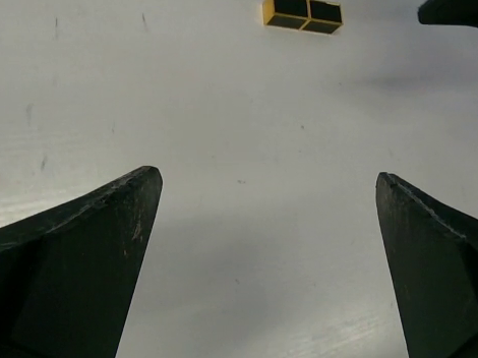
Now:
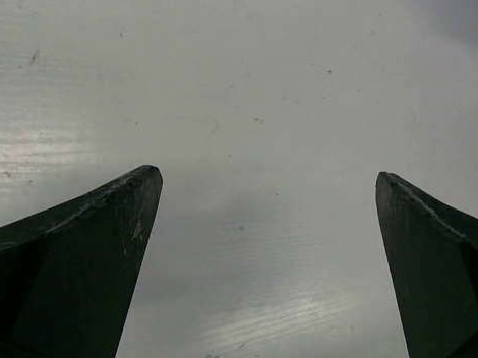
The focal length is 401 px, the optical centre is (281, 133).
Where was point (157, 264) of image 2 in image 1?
[165, 323]
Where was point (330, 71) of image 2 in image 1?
[303, 127]
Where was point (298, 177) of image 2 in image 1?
[284, 227]
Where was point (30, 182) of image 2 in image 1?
hidden
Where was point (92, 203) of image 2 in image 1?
on the gripper
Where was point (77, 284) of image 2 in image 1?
on the gripper
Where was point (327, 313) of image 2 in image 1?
[329, 349]
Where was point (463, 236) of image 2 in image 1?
on the gripper
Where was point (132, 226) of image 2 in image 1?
on the gripper
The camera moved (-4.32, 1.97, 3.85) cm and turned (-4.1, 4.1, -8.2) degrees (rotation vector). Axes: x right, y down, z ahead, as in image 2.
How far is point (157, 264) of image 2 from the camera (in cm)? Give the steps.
In image 1: (165, 323)
Lens distortion: small
With the camera's turn undone = (165, 323) rotated by (4.1, -4.1, 8.2) degrees = (113, 273)
Parallax in x = 113 - 157 = -44 px
Pixels from centre = 113 - 281 = -168 px
Depth = (focal length * move right - pixels from centre * move ahead) / parallax = (401 * (-4.32) - (-168) * 3.85) / (-44) = (-1732.32 - (-646.8)) / (-44) = -1085.52 / (-44) = 24.7 cm
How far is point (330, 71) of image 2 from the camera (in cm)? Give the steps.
In image 1: (303, 127)
Lens distortion: small
With the camera's turn undone = (303, 127) rotated by (4.1, -4.1, 8.2) degrees = (277, 99)
Parallax in x = 277 - 330 = -53 px
Pixels from centre = 277 - 281 = -4 px
Depth = (focal length * move right - pixels from centre * move ahead) / parallax = (401 * (-4.32) - (-4) * 3.85) / (-53) = (-1732.32 - (-15.4)) / (-53) = -1716.92 / (-53) = 32.4 cm
